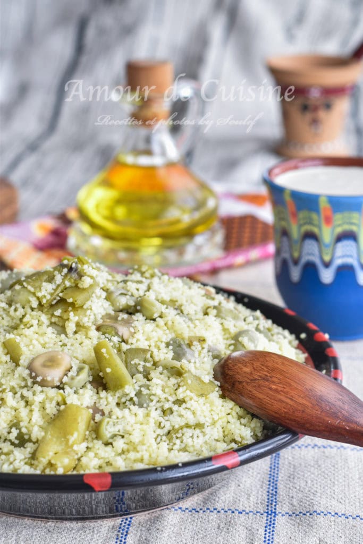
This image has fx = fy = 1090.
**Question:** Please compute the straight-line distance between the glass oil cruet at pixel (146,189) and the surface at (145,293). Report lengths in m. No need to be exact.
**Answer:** 0.25m

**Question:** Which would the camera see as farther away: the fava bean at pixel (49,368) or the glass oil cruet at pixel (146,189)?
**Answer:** The glass oil cruet

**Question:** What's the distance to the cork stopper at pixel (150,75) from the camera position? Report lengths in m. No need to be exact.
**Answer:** 0.82m

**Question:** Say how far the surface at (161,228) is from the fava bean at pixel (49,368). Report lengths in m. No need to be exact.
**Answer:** 0.31m

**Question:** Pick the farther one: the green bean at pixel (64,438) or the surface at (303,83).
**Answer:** The surface at (303,83)

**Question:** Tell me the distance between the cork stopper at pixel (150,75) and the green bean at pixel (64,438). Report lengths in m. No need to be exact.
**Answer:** 0.38m

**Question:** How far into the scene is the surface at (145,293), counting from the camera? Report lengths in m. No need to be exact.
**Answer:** 0.59m

